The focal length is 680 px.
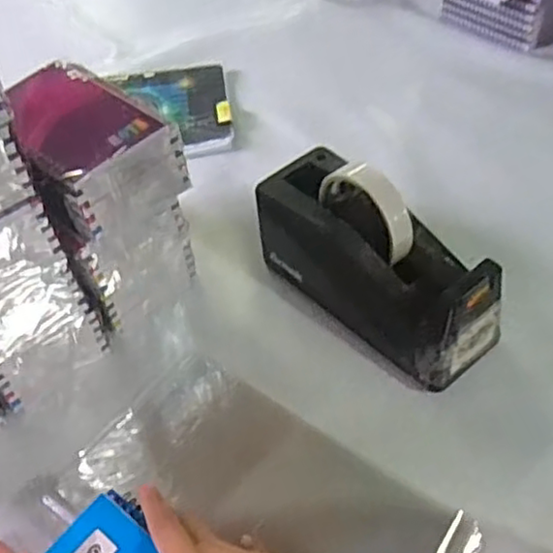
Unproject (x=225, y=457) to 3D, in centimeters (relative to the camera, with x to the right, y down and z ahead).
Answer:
(-3.8, 13.3, 48.9)

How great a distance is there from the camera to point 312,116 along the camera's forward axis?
2.584ft

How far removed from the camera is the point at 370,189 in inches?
19.50

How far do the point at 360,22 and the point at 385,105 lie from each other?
176mm

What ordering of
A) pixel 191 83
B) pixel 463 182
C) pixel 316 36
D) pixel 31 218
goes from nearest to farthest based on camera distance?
pixel 31 218 → pixel 463 182 → pixel 191 83 → pixel 316 36

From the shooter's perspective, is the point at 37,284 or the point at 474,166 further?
the point at 474,166

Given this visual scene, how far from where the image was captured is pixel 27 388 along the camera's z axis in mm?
532

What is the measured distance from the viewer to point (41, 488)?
1.574ft

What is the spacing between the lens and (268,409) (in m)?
0.513

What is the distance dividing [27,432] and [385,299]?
29.0 centimetres

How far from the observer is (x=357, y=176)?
1.628 feet

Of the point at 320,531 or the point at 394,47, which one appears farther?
the point at 394,47

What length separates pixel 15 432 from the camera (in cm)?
51.3

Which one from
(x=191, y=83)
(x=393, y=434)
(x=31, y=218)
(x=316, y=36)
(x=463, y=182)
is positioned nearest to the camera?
(x=31, y=218)

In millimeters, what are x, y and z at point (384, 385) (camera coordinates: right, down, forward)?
(83, 84, 516)

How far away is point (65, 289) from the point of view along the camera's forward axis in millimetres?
494

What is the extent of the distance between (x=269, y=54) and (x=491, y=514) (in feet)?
2.091

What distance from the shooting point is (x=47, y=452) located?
0.501 meters

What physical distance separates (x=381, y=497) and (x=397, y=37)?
1.945 ft

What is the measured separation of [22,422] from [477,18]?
668 mm

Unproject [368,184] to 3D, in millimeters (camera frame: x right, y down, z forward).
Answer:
(66, -66, 495)

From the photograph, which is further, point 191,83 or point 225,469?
point 191,83

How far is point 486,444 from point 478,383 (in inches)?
1.87
